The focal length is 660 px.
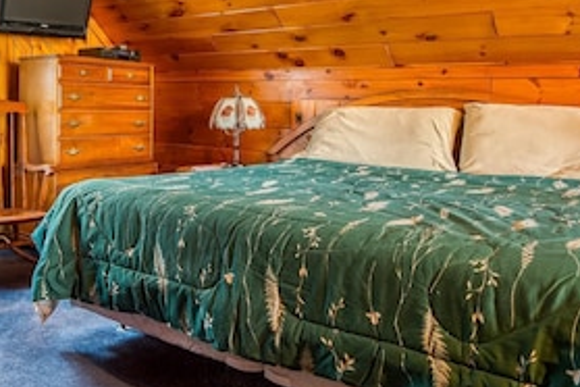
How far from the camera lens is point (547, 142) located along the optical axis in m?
3.03

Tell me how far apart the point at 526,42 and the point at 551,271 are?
2.06m

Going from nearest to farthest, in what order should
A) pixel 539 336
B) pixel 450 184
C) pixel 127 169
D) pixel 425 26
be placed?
pixel 539 336
pixel 450 184
pixel 425 26
pixel 127 169

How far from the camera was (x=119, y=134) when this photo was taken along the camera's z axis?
3983 mm

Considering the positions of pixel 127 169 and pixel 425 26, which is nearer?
pixel 425 26

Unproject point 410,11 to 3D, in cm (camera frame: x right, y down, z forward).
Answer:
(59, -92, 334)

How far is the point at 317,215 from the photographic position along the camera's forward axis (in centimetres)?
193

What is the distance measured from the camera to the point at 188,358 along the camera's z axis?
239 centimetres

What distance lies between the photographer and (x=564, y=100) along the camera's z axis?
3344mm

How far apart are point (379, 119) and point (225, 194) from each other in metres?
1.43

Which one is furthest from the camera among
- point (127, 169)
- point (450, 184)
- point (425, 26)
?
point (127, 169)

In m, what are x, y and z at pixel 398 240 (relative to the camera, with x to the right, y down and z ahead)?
(0.25, 0.11, 1.71)

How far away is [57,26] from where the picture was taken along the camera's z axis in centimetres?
388

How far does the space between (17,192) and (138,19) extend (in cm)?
139

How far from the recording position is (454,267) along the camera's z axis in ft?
5.24

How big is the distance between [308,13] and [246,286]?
2.13 meters

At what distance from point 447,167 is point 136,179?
1494 mm

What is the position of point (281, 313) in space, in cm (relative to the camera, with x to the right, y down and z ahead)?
(-3, 31, 182)

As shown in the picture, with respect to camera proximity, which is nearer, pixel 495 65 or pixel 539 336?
pixel 539 336

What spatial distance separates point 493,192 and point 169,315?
1.27 metres

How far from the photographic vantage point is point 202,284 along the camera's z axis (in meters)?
1.97

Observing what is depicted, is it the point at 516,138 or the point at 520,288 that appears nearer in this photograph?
the point at 520,288

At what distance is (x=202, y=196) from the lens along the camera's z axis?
2.17 meters
